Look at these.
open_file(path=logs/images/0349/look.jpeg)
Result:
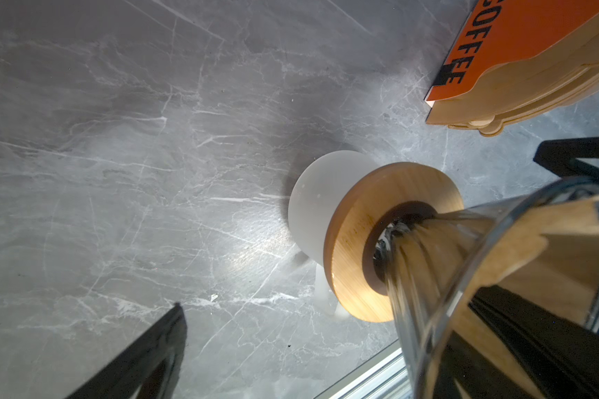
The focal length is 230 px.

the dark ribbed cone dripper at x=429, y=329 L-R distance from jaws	1.5 inches to the right.
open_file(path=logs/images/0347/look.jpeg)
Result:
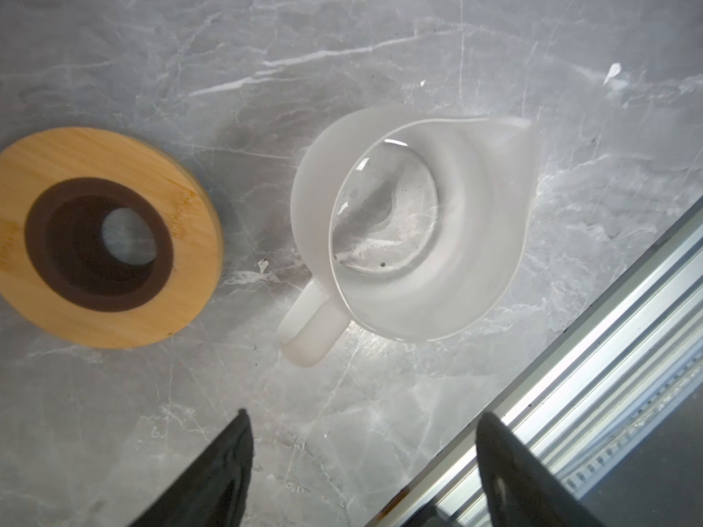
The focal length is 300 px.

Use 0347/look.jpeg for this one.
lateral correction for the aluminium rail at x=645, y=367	9.7 inches to the right.
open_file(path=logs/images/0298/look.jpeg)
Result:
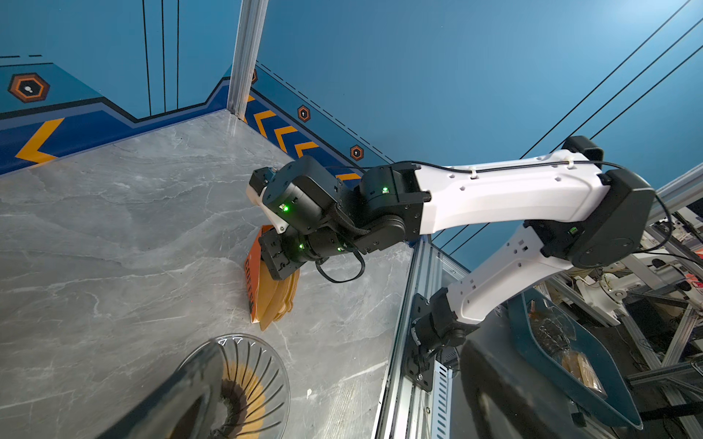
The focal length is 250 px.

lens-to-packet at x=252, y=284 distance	17.1 inches.
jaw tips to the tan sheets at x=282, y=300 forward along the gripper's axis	10.0 inches.
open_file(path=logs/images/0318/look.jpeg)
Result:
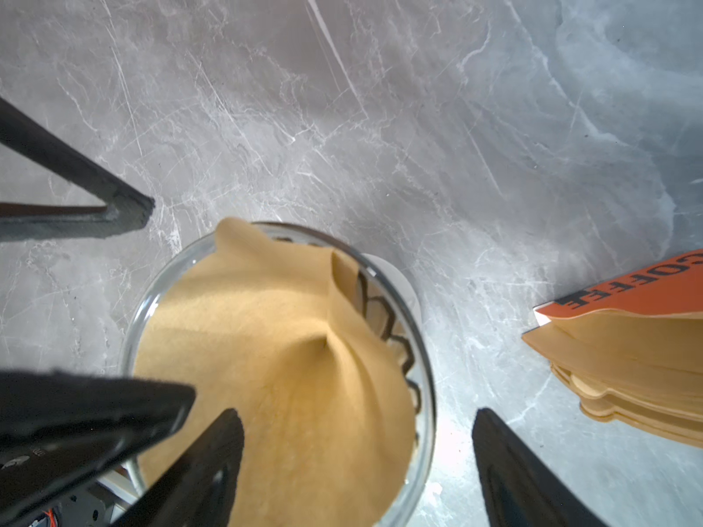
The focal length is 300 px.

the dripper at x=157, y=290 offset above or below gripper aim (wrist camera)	1.2 inches up.
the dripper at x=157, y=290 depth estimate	4.0 inches.
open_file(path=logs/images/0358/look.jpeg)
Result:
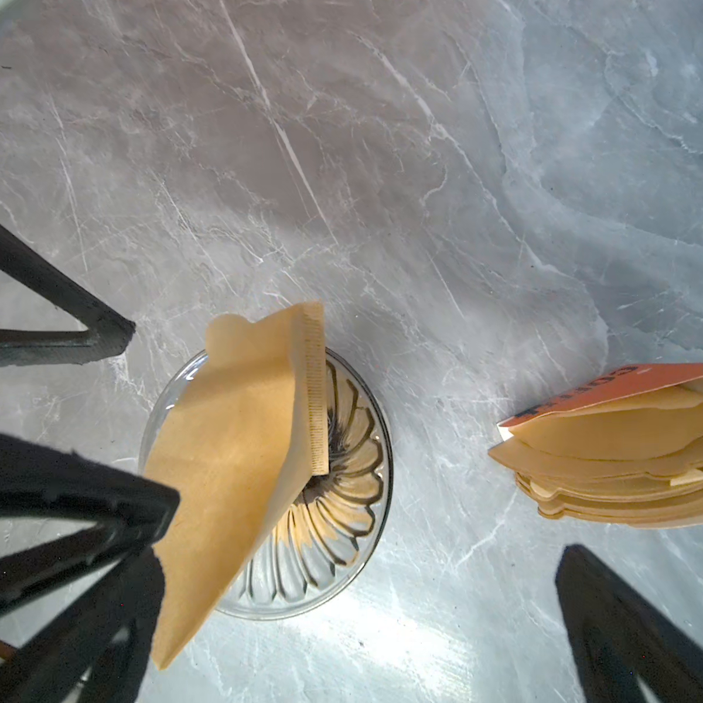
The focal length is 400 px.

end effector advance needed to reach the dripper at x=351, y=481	2.6 inches.
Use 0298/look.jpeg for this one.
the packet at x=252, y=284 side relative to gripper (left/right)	Left.
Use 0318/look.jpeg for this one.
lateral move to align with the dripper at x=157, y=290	2.7 inches to the left.
